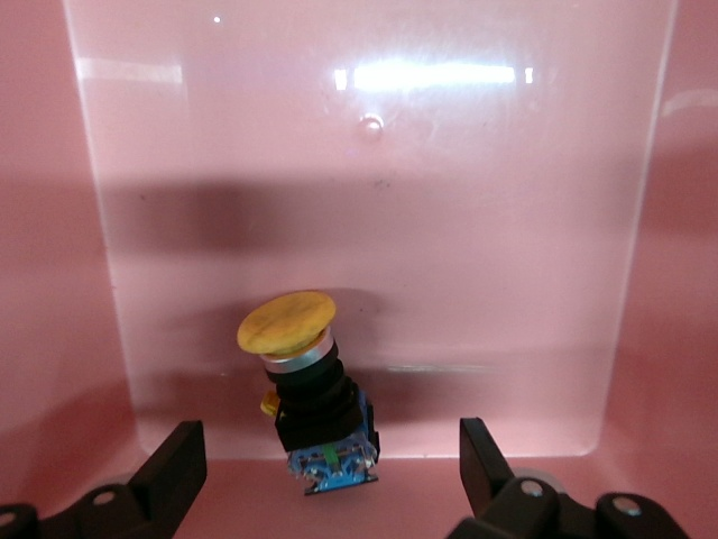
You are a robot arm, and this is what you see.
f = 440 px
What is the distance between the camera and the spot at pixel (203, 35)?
I'd estimate 15.9cm.
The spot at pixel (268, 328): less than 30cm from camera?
yes
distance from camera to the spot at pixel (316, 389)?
17.0cm.
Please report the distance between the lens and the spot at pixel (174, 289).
Somewhere near 18.7cm.
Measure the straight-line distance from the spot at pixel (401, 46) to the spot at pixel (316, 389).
It comes to 13.4cm.
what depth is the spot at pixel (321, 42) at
Somewhere near 16.0cm.
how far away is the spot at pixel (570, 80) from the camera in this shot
16.4cm.
